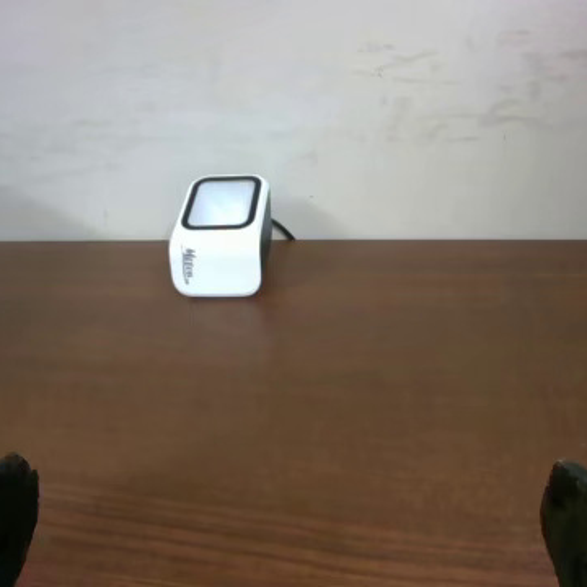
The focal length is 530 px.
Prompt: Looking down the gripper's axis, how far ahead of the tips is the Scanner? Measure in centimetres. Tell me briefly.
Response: Around 40.8 centimeters to go.

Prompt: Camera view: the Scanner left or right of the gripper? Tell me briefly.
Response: It's left for the Scanner.

